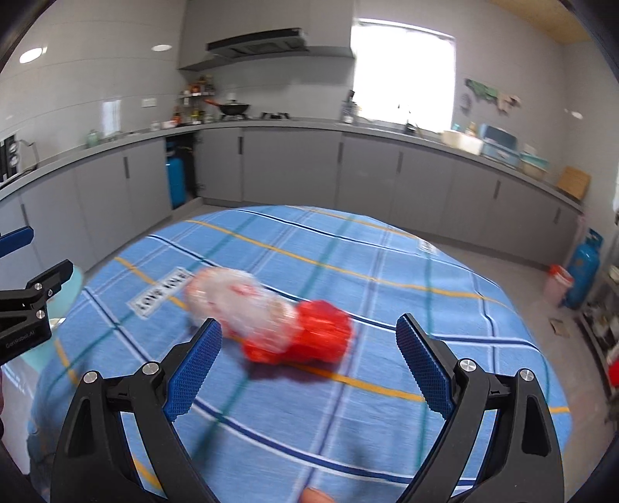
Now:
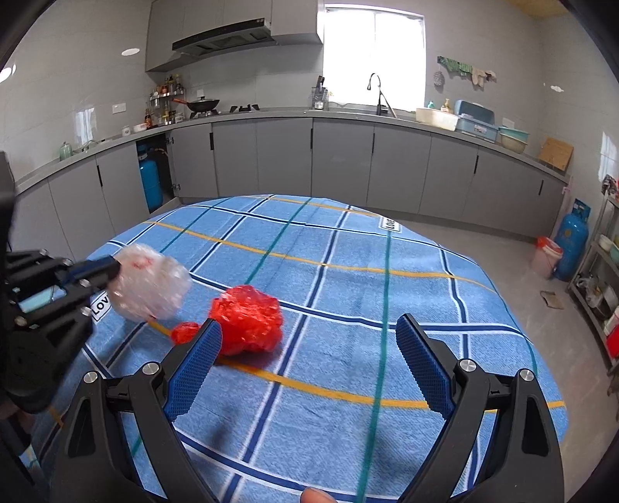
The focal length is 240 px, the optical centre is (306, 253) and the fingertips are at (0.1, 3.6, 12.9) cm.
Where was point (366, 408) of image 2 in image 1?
[419, 405]
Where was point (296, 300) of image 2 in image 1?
[352, 310]
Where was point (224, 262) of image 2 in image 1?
[280, 270]
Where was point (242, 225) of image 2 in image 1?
[293, 235]
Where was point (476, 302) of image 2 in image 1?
[503, 320]
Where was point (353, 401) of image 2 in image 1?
[408, 399]
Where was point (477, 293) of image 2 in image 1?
[503, 312]
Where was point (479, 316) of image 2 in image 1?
[505, 332]
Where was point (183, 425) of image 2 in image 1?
[251, 423]
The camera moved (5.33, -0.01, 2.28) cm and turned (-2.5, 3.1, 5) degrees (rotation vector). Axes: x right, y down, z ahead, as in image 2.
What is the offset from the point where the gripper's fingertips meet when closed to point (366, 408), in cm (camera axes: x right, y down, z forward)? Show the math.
Same point in image 1: (419, 405)
Lens distortion: too large to triangulate
Depth ≈ 14.1 cm
Right of the camera ≈ 4.3 cm
Down from the camera ≈ 11.1 cm
Offset = (right, down, depth) - fingertips = (4.3, 11.1, 14.1) - (0.1, 3.6, 12.9) = (4.2, 7.5, 1.2) cm
Is that point where the fingertips would close? no
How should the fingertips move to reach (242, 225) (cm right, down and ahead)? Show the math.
Same point in image 1: (293, 235)
Lens distortion: small
Without the rotation = (293, 235) rotated by (2.5, -3.1, -5) degrees = (278, 226)
Parallax in x = 278 - 242 = 36 px
Pixels from centre = 278 - 306 = -28 px
Depth = (focal length · move right - pixels from centre · move ahead) / parallax = (240 · 5.33 - (-28) · 2.28) / 36 = (1279.2 - (-63.84)) / 36 = 1343.04 / 36 = 37.3 cm
Right of the camera ≈ -10.2 cm
Down from the camera ≈ -4.6 cm
Offset = (right, down, depth) - fingertips = (-10.2, -4.6, 37.3) - (0.1, 3.6, 12.9) = (-10.3, -8.2, 24.4) cm
Is that point where the fingertips would close? no
